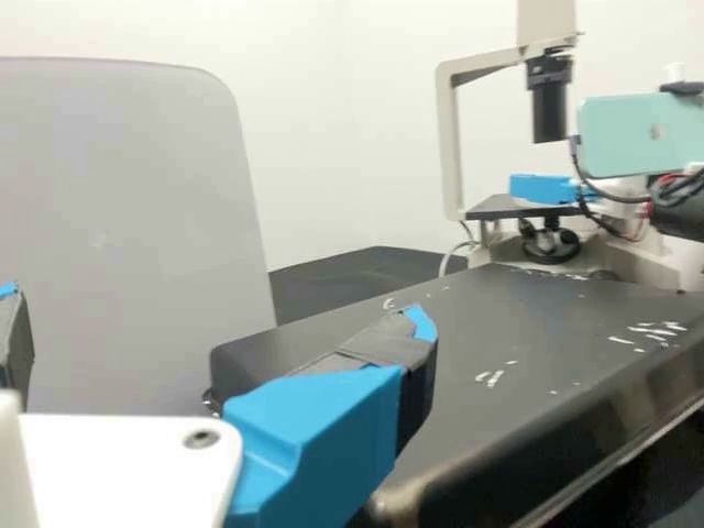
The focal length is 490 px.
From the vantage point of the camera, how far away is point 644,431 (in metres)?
0.299

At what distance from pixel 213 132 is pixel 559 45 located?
446 millimetres

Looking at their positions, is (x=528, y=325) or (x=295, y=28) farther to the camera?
(x=295, y=28)

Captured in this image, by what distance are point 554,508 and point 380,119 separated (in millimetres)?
1176

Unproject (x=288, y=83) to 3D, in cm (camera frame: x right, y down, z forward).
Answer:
(-15.4, -46.5, 125.6)

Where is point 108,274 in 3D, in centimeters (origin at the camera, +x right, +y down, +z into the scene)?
(-18.5, 0.7, 38.1)

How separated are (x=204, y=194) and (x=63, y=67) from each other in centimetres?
13.2

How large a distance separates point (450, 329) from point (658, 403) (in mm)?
144

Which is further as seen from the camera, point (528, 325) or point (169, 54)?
point (169, 54)

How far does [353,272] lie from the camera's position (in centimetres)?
108.9

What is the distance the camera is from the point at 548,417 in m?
0.262

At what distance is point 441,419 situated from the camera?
0.267 metres

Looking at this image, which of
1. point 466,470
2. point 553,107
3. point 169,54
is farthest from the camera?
point 169,54

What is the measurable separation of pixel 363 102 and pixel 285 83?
0.222m

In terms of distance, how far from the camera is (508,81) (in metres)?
1.024

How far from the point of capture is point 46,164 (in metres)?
0.352

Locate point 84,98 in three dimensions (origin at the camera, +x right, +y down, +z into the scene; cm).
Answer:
(-19.4, -12.3, 36.5)

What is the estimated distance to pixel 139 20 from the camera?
1.041 meters

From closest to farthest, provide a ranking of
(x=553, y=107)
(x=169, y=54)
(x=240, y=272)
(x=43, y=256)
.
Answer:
(x=43, y=256), (x=240, y=272), (x=553, y=107), (x=169, y=54)

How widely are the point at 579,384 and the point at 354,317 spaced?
0.210 metres

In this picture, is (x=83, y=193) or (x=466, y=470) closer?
(x=466, y=470)

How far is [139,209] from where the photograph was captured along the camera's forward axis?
1.291 feet

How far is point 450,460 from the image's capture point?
0.762 ft
